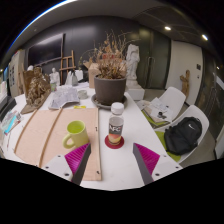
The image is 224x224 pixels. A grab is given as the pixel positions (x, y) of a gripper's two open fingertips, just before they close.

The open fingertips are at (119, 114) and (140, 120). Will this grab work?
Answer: No

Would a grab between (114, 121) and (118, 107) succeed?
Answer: Yes

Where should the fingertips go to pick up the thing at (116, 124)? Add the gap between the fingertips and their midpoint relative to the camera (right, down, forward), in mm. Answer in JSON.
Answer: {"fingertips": [[107, 113], [126, 115]], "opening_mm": 61, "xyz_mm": [14, 9, 282]}

